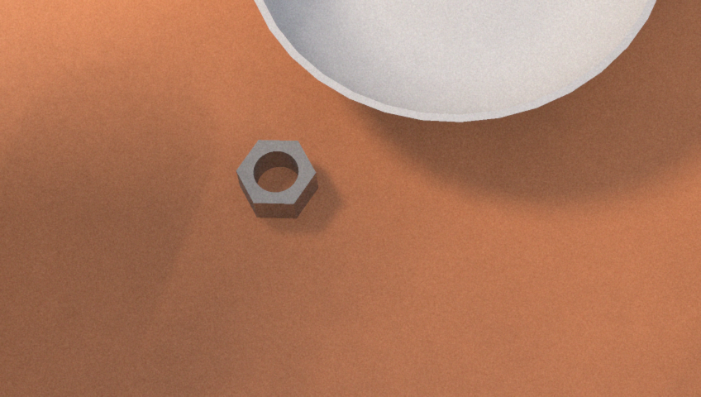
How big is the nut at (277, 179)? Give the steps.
Actual size ≈ 2.9 cm
Edges: (238, 179), (317, 179)
Size in pixels = 317 - 238 = 79 px
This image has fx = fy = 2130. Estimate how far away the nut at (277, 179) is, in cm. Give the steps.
Distance = focal length * actual size / size in pixels = 2130 * 2.9 / 79 = 78.2 cm
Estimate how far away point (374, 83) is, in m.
0.796
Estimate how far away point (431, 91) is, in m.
0.799
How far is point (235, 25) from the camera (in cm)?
82.8
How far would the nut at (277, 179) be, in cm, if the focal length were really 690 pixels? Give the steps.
Distance = focal length * actual size / size in pixels = 690 * 2.9 / 79 = 25.3 cm
